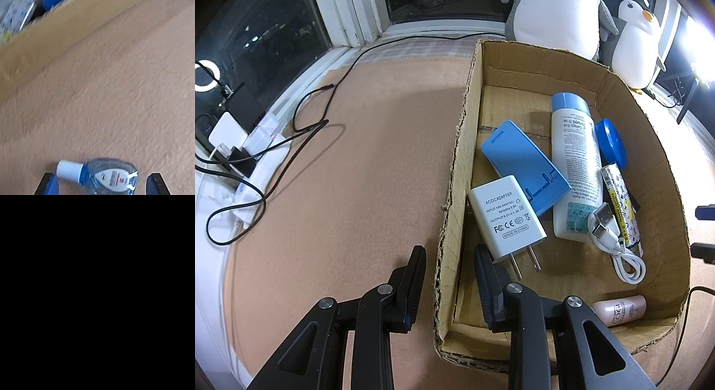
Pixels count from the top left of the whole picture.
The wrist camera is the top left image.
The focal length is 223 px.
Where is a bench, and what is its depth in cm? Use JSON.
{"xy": [172, 94], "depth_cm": 17.8}
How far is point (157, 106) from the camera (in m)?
0.175
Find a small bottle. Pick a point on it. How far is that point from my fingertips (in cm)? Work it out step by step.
Where the fingertips would meet: at (103, 182), depth ≈ 12.9 cm
Small bottle: at (100, 182), depth ≈ 14.3 cm
Forward = object depth - fingertip depth = 14.3 - 12.9 = 1.4 cm
Right of the fingertips ≈ -0.2 cm
Down from the fingertips ≈ 0.5 cm
Distance = √(forward² + right² + down²) = √(1.4² + (-0.2)² + 0.5²) = 1.5 cm
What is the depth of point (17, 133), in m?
0.167
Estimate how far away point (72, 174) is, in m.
0.149
